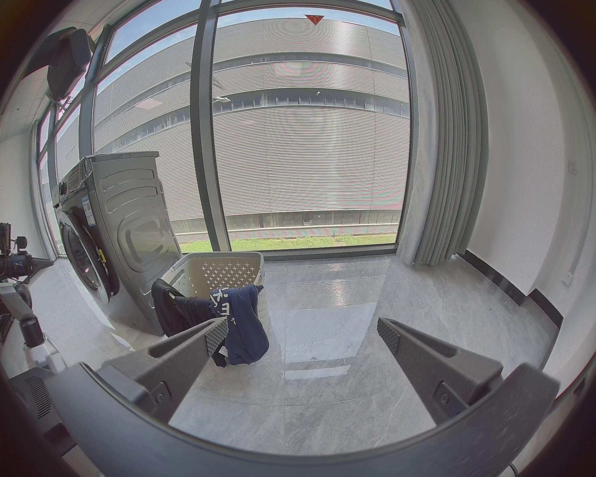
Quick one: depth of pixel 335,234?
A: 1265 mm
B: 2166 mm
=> A
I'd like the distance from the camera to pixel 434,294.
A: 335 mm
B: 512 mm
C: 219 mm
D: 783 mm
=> D
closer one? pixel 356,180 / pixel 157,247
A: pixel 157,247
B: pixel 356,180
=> A
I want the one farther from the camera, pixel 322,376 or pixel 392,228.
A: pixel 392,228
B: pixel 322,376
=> A
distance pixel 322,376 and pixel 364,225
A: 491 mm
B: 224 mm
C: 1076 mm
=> C
